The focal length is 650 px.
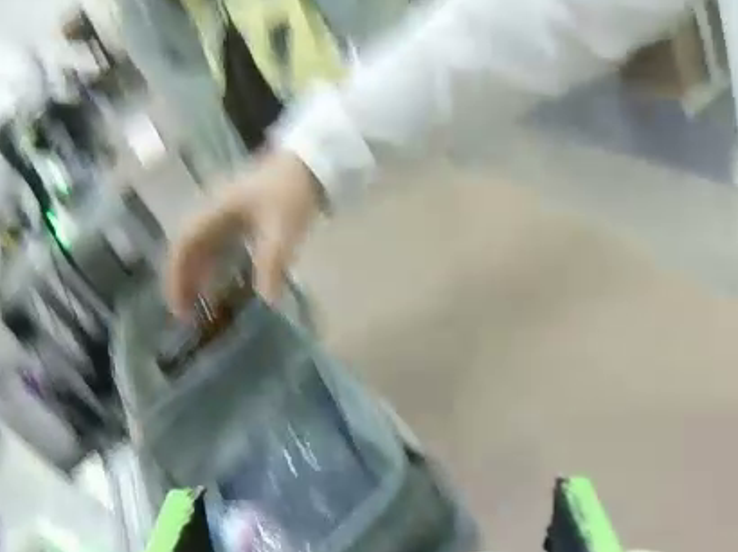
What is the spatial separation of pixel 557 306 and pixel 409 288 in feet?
0.645

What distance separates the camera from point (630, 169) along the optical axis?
90.13 inches

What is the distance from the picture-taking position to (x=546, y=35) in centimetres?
47.9

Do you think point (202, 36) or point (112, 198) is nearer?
point (202, 36)

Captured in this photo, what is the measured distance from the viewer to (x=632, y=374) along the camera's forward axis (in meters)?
0.521

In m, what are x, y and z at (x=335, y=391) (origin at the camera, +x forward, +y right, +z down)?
(0.529, -0.028, 0.095)

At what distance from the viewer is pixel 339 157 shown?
508mm

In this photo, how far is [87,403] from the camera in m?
2.474

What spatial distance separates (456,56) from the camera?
1.627 feet

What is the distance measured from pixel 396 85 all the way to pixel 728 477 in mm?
395

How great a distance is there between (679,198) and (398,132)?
6.084 ft

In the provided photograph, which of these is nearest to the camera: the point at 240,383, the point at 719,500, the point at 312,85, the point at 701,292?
the point at 719,500

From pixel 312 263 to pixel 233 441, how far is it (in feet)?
1.057

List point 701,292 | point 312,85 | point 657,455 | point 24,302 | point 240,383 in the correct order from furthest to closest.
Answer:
1. point 24,302
2. point 312,85
3. point 240,383
4. point 701,292
5. point 657,455

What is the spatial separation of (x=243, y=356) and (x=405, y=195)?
1.295 feet

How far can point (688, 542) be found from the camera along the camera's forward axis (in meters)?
0.387

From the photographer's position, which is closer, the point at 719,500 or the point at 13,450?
the point at 719,500

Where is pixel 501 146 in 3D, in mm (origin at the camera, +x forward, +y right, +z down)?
(2858, 597, -590)

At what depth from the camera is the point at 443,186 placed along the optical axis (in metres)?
0.911

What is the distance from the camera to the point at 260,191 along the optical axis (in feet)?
1.654

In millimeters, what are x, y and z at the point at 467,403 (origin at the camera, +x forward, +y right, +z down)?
(593, 92, 119)

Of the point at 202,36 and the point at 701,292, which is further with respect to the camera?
the point at 202,36

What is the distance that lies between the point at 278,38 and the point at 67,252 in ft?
4.759
